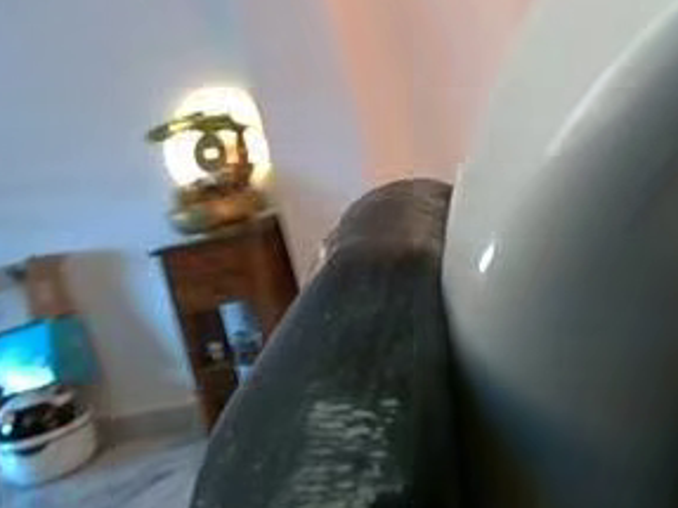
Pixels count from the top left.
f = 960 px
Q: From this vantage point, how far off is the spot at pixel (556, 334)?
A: Approximately 2.4 inches.
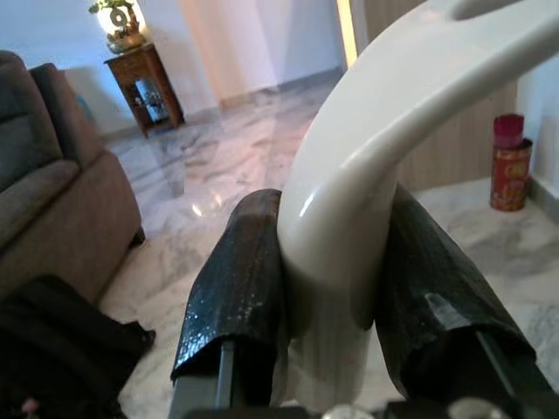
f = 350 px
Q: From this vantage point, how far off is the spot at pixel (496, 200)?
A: Approximately 46.9 inches.
